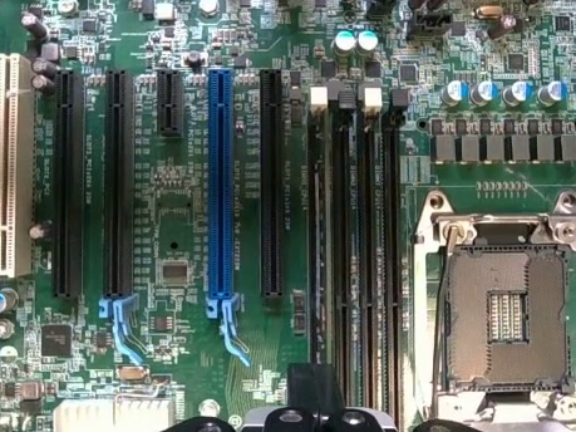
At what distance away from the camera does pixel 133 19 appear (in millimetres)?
200

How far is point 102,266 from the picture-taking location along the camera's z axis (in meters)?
0.198

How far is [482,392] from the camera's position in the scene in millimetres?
204

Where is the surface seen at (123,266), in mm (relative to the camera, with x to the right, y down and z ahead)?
(-65, 20, 193)

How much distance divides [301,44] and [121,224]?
0.341 ft

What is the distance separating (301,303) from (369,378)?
0.132 feet

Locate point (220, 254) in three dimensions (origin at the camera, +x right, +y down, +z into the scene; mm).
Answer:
(-26, 15, 193)

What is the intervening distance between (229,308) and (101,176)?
0.075m

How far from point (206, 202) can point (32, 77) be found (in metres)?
0.085

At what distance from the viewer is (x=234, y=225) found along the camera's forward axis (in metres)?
0.202

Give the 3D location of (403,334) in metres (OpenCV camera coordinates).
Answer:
(0.047, 0.048, 0.204)

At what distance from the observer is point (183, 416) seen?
200 millimetres

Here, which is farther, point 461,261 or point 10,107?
point 461,261

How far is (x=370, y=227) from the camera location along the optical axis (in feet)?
0.663

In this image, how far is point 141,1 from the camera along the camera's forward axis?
0.653ft

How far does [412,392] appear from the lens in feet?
0.668

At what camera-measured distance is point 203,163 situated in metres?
0.202

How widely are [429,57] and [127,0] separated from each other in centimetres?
12.9

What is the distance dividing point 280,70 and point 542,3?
0.387 feet

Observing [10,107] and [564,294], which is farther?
[564,294]
